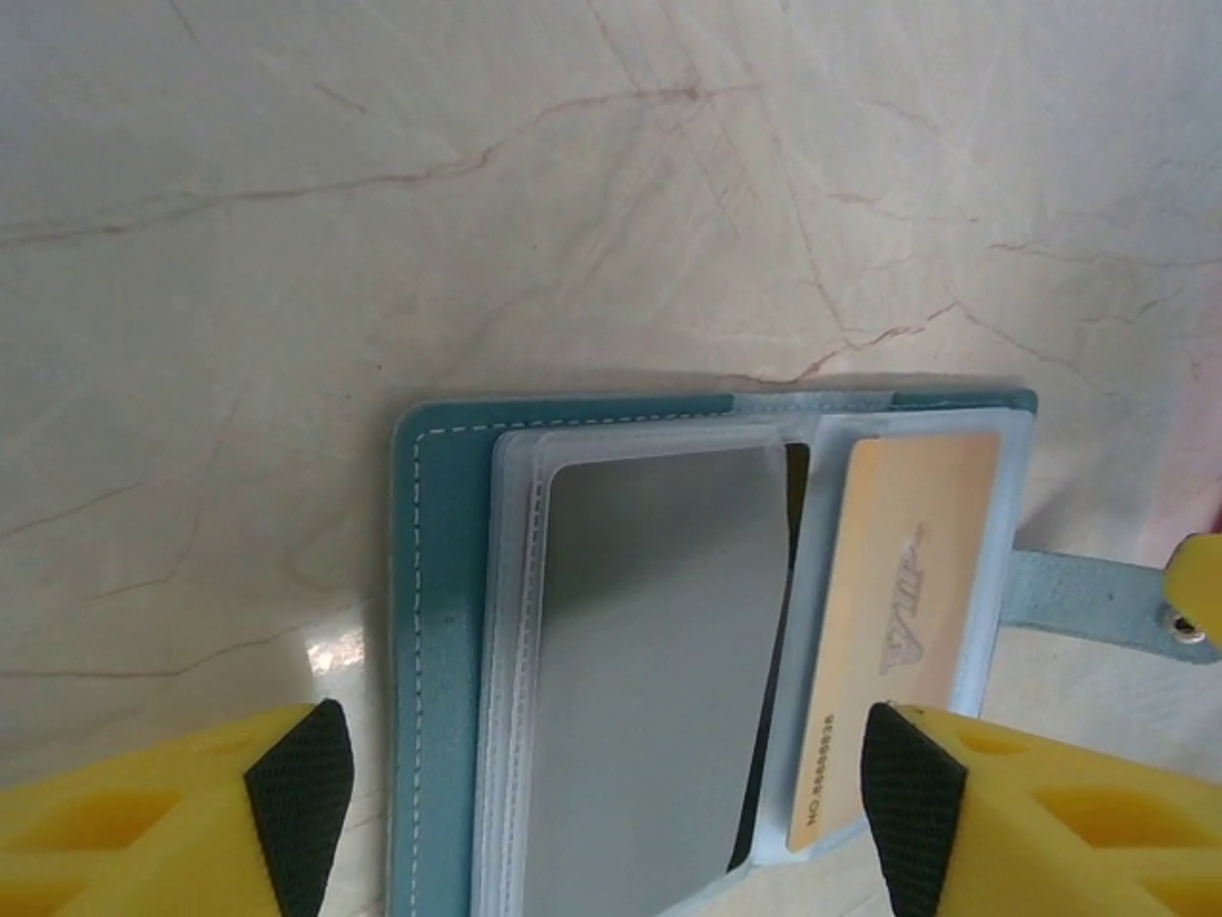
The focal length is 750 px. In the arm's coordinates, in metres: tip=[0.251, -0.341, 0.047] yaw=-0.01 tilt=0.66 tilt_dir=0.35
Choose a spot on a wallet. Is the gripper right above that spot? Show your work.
Wallet: at (659, 600)
Where the gripper would land: (523, 678)
Error right in the picture: about 0.024 m
Error up in the picture: about 0.006 m
Picture right, in the arm's axes = (cos(yaw), sin(yaw)) = (cos(-0.01), sin(-0.01)) = (1.000, -0.010)
Picture up, in the arm's axes = (-sin(yaw), cos(yaw)) = (0.010, 1.000)
Move = error right * picture right + error up * picture up = 0.024 * (1.000, -0.010) + 0.006 * (0.010, 1.000) = (0.024, 0.006) m
New position = tip + move = (0.251, -0.341) + (0.024, 0.006) = (0.275, -0.335) m
Distance to move = sqrt(0.024^2 + 0.006^2) = 0.025 m
Lined up (within 0.02 m)? 0.025 >= 0.02, so no
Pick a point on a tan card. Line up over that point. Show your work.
Tan card: at (913, 511)
Where the gripper would land: (523, 678)
Error right in the picture: about 0.087 m
Error up in the picture: about 0.010 m
Picture right, in the arm's axes = (cos(yaw), sin(yaw)) = (cos(-0.01), sin(-0.01)) = (1.000, -0.010)
Picture up, in the arm's axes = (-sin(yaw), cos(yaw)) = (0.010, 1.000)
Move = error right * picture right + error up * picture up = 0.087 * (1.000, -0.010) + 0.010 * (0.010, 1.000) = (0.087, 0.009) m
New position = tip + move = (0.251, -0.341) + (0.087, 0.009) = (0.338, -0.332) m
Distance to move = sqrt(0.087^2 + 0.009^2) = 0.087 m
Already lined up (within 0.02 m)? 0.087 >= 0.02, so no
